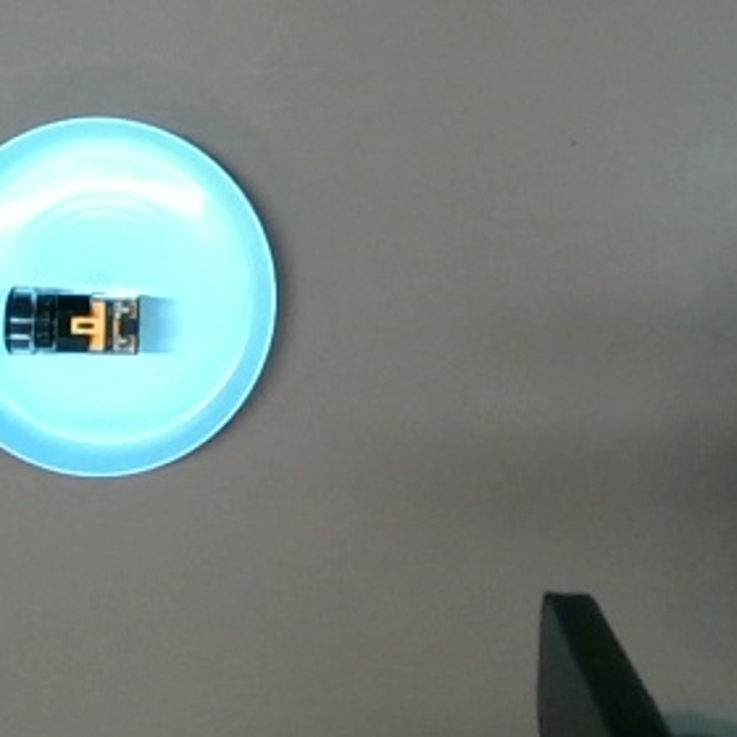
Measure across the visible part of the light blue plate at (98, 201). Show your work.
True span ≈ 18.5 cm
Edges: (98, 119), (98, 475)
Span in pixels = 475 - 119 = 356 px
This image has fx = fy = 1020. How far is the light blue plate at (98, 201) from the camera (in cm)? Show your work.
Distance = focal length * true span / span in pixels = 1020 * 18.5 / 356 = 53.0 cm
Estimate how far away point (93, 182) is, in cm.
53.8
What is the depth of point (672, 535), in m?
0.535
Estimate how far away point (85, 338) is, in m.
0.508
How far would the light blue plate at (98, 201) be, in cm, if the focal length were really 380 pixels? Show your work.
Distance = focal length * true span / span in pixels = 380 * 18.5 / 356 = 19.7 cm
